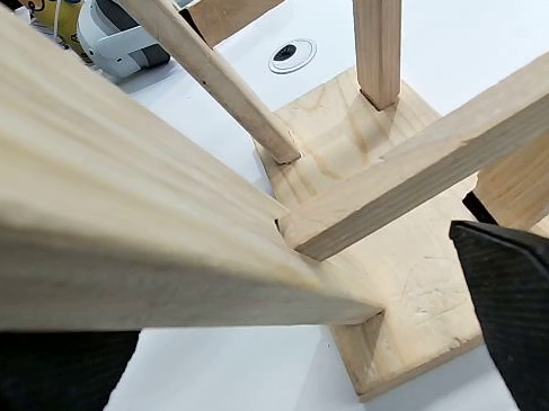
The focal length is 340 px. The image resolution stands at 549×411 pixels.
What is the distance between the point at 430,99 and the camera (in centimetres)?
27.3

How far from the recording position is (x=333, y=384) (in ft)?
0.623

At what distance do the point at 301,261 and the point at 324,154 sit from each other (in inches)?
7.01

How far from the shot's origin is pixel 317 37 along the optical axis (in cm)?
38.4

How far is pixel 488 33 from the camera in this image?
0.284 meters

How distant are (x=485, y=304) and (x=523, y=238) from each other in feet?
0.062

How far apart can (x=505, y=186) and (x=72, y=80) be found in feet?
0.526

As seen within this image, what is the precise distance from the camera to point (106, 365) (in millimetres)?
69

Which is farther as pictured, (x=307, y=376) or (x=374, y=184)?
(x=307, y=376)

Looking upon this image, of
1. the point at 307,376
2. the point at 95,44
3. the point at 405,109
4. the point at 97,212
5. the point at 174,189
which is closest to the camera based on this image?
the point at 97,212

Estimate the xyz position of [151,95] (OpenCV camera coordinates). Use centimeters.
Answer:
(-15.9, -14.5, 46.6)

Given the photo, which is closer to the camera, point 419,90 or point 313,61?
point 419,90

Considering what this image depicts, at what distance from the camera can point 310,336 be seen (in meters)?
0.210

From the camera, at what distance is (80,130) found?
0.055 meters

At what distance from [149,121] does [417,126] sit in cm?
20.4

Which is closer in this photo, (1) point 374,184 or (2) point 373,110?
(1) point 374,184

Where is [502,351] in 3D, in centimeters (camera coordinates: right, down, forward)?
(4.9, 3.2, 6.9)

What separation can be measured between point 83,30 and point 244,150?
326mm

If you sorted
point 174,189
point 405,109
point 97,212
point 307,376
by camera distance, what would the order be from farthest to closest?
point 405,109
point 307,376
point 174,189
point 97,212

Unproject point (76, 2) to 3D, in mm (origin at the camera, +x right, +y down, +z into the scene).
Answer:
(-306, -315, 563)

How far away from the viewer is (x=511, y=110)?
7.8 cm

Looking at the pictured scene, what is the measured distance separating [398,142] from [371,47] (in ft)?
0.224

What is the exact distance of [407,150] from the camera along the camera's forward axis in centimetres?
8.6
